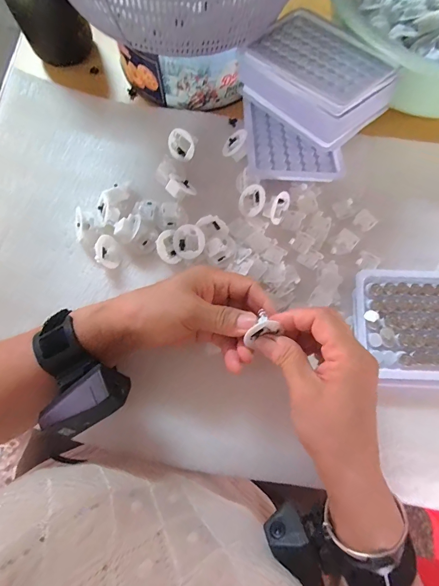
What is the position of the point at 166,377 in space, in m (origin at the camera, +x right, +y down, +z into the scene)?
(-0.050, 0.079, 0.308)

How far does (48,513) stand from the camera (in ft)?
0.650

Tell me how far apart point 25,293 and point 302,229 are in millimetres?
287

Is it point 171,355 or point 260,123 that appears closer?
point 171,355

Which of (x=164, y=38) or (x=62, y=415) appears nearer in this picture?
(x=62, y=415)

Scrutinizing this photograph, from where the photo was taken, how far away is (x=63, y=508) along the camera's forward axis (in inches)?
8.00

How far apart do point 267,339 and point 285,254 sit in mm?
113

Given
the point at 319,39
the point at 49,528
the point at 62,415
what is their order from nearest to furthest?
1. the point at 49,528
2. the point at 62,415
3. the point at 319,39

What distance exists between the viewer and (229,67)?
1.123 ft

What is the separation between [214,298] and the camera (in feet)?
0.899

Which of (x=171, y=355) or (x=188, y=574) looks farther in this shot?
(x=171, y=355)

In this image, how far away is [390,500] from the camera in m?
0.223

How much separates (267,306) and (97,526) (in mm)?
188

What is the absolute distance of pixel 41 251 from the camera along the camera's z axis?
333 millimetres

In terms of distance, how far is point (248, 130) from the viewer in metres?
0.348

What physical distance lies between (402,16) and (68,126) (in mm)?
391

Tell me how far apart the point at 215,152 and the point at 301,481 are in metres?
0.342

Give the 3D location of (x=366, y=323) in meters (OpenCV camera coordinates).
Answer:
(0.133, 0.028, 0.296)

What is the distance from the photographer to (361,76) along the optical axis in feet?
0.984

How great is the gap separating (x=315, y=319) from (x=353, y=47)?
11.04 inches

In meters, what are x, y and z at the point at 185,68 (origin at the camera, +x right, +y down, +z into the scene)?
(-0.035, -0.230, 0.335)

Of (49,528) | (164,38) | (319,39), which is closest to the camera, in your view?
(49,528)

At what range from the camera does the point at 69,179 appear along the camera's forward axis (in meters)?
0.353
